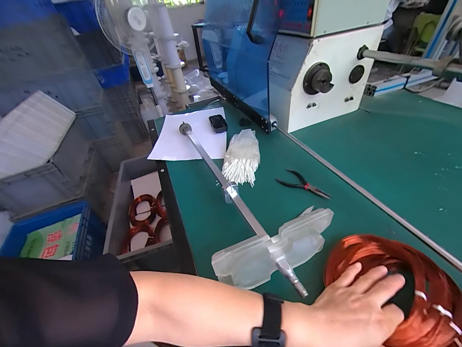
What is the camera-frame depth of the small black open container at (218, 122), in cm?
76.7
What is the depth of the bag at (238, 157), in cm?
58.8
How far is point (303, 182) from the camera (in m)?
0.491
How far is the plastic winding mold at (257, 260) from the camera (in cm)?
31.0
